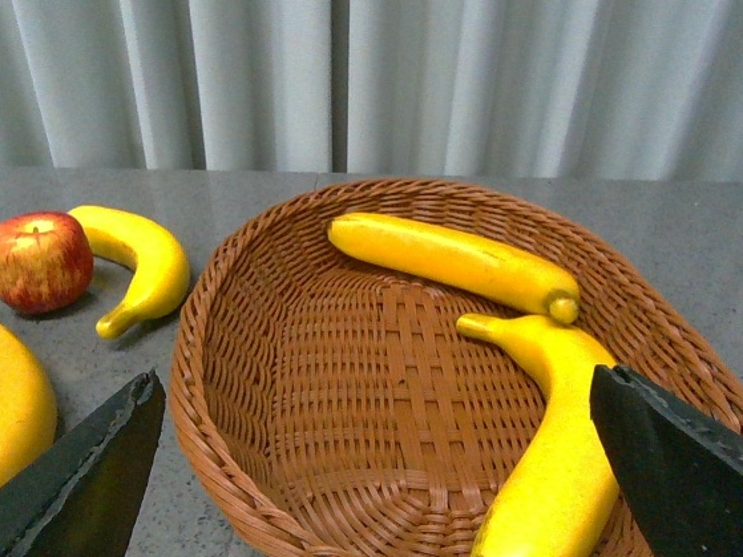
Q1. Which is it in the photo: is the long banana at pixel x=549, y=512 to the left or to the right of the apple basket at pixel x=354, y=435?
A1. Right

Q2. Looking at the red apple, would the long banana have to come closer to the camera or go farther from it to end up there?
A2. Farther

Q3. From the camera's view, to reach the red apple, which way must the long banana travel horizontally?
A3. Left

Q4. Say whether the red apple appears up or down from the apple basket at pixel x=354, y=435 in the image.
A4. Up

Q5. Image-space vertical direction of the red apple relative to the long banana: up or down?
A5. Up

